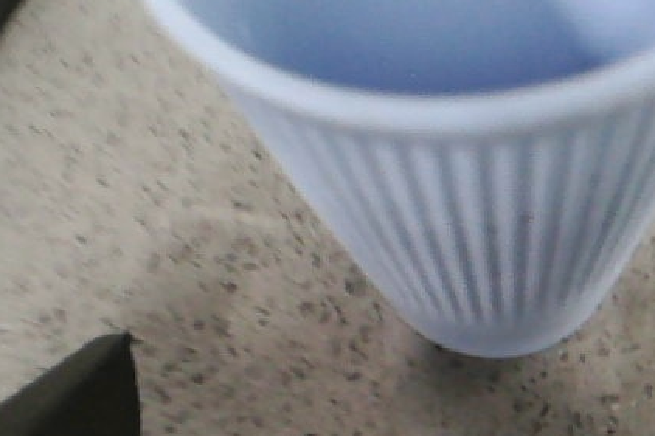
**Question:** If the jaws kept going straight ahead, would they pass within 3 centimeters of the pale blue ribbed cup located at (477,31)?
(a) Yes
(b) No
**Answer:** b

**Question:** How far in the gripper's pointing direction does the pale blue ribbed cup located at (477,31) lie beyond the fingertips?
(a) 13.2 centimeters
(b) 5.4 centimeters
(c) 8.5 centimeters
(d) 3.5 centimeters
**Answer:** b

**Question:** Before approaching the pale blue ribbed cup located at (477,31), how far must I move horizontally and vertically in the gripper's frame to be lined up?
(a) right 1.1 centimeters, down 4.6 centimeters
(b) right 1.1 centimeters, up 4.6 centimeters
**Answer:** b

